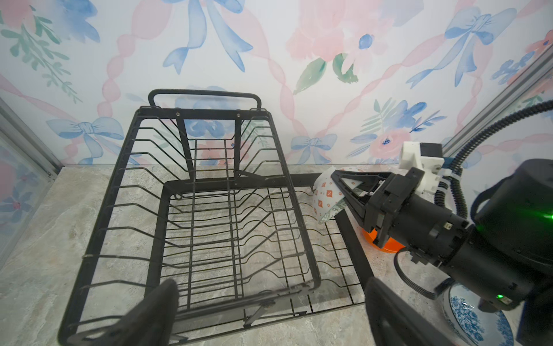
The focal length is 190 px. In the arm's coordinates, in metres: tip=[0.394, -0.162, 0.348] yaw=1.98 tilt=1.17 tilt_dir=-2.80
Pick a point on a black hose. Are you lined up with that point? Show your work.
Black hose: pixel (440, 197)
Going straight down, the gripper lands at: (240, 336)
Gap right in the image ~ 0.221 m
Gap up in the image ~ 0.111 m
Image right, in the arm's axes = (cos(yaw), sin(yaw)) = (cos(1.98), sin(1.98)) = (-0.398, 0.917)
Image up, in the arm's axes = (-sin(yaw), cos(yaw)) = (-0.917, -0.398)
Move = gap right * image right + gap up * image up = 0.221 * (-0.398, 0.917) + 0.111 * (-0.917, -0.398) = (-0.190, 0.158) m
Target = tip + move = (0.394, -0.162) + (-0.190, 0.158) = (0.204, -0.004) m
Length of the move = sqrt((-0.190)**2 + 0.158**2) = 0.247 m
Lined up (within 0.02 m)? 0.247 >= 0.02, so no
